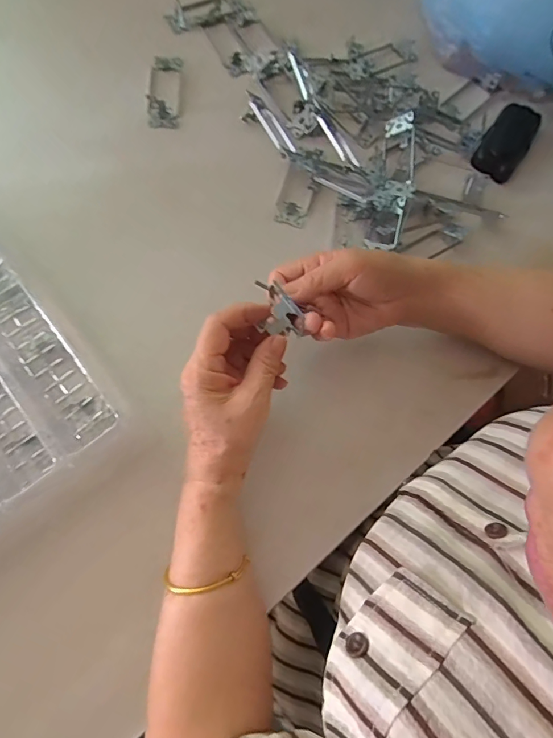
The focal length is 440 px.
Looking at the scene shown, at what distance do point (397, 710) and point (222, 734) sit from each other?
0.155m

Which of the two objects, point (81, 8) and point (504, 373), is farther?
point (81, 8)

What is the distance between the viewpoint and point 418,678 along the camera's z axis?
217 mm

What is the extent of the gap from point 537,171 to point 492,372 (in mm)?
260

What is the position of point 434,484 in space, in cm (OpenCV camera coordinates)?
(11.4, 8.3, 32.0)

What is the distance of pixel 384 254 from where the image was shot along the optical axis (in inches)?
14.95

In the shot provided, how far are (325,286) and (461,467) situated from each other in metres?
0.179

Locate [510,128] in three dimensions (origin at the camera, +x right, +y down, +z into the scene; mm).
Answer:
(281, -288, 534)

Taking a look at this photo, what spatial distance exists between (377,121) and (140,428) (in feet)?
1.471

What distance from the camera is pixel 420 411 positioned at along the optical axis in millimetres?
455

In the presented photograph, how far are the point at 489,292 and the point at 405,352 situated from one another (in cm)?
9.5

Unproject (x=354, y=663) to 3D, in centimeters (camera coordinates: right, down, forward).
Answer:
(4.2, 15.9, 24.0)

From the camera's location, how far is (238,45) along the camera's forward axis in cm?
55.7

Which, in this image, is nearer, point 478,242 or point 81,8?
point 478,242

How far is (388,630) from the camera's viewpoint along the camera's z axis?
24.3 centimetres

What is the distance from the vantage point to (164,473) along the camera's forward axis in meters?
0.406

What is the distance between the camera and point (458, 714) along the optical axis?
0.649ft

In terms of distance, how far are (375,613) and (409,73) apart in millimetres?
608

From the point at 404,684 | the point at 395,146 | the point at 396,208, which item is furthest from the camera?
the point at 395,146

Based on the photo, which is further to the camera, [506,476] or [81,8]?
[81,8]

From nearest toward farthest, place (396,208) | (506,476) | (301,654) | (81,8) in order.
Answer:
(506,476)
(301,654)
(396,208)
(81,8)

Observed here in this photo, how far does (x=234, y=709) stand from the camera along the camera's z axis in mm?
309

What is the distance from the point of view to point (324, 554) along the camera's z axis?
400 millimetres
